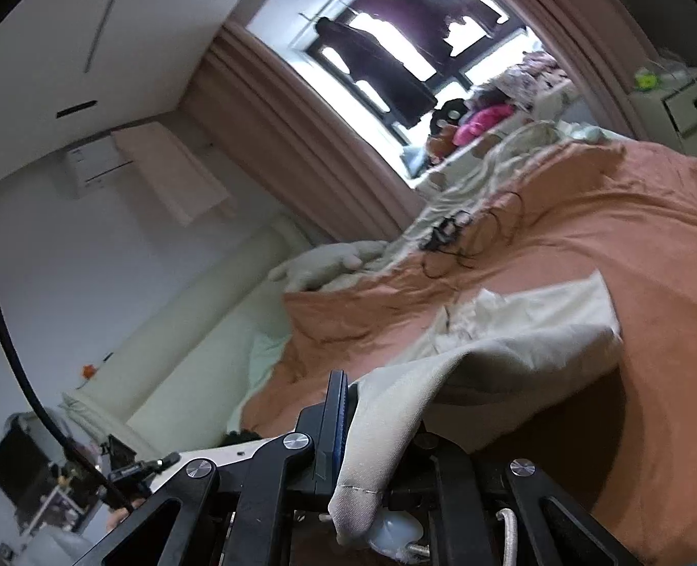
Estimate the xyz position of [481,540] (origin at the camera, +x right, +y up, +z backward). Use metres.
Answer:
(0.026, -0.050, -0.042)

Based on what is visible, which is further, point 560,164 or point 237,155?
point 237,155

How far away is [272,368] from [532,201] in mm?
1230

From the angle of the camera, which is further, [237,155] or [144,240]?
[237,155]

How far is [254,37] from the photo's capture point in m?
1.516

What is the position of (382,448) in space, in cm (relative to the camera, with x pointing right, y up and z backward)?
(0.9, -4.2, -7.3)

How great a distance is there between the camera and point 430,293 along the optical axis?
933mm

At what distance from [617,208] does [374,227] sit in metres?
1.524

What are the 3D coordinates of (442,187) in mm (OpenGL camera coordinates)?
(524, 540, -1675)

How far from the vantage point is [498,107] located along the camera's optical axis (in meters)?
1.434

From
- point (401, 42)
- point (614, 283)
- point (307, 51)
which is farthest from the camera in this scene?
point (307, 51)

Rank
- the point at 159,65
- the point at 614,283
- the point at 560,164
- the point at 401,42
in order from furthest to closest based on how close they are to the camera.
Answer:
1. the point at 401,42
2. the point at 159,65
3. the point at 560,164
4. the point at 614,283

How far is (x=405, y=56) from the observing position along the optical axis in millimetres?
1949

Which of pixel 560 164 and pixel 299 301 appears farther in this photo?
pixel 299 301

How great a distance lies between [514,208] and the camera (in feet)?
2.621

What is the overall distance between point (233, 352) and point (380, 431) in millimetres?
1531

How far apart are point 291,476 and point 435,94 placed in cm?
270.7

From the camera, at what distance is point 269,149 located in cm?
189.3

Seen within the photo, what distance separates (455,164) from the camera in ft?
5.321

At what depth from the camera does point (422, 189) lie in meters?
1.763

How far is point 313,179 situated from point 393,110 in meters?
0.714

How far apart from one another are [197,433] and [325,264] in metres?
0.983

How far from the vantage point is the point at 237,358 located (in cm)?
145.2
